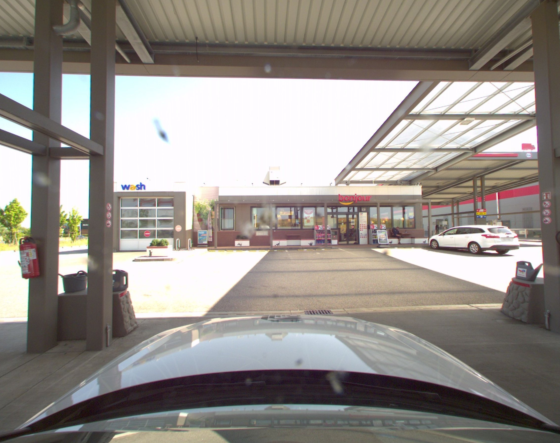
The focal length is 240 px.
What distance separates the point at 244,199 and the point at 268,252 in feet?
17.1

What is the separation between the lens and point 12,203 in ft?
86.8

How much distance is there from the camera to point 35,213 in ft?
10.00

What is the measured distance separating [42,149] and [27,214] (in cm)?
3583

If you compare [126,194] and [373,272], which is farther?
[126,194]

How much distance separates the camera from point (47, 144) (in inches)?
121

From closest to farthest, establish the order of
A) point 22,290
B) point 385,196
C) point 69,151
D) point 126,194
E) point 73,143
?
1. point 73,143
2. point 69,151
3. point 22,290
4. point 126,194
5. point 385,196

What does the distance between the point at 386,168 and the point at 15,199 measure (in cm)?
3789

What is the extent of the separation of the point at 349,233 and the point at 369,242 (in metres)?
3.46

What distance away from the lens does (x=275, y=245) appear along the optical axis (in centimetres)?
1713

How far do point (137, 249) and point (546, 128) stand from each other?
1819 centimetres

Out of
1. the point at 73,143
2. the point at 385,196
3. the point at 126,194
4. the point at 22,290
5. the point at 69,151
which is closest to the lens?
the point at 73,143

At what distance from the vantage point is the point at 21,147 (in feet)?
9.00

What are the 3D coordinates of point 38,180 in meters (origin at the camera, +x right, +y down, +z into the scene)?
(-3.09, -0.51, 3.05)

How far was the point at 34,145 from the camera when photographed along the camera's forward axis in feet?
9.45

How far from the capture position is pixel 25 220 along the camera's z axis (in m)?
27.4

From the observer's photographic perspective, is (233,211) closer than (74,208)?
Yes

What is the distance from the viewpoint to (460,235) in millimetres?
13308

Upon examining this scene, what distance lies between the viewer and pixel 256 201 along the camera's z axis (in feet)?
53.0

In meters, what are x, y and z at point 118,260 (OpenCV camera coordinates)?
(-7.53, 1.80, 11.18)

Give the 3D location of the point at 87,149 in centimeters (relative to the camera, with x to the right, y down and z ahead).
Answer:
(-235, -86, 292)

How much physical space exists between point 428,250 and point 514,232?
3.80 metres

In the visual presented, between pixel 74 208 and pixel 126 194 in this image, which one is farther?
pixel 74 208
